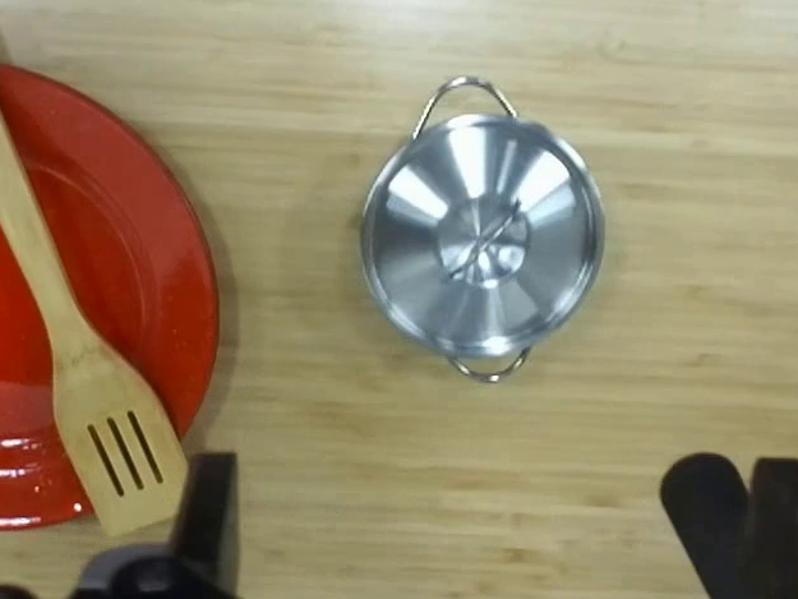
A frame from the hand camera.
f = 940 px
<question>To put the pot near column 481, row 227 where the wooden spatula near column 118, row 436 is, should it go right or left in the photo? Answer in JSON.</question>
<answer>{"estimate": "left"}</answer>
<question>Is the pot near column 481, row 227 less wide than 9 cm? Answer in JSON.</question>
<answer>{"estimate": false}</answer>
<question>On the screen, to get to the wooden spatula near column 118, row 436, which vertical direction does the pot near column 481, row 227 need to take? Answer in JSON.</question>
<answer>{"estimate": "down"}</answer>
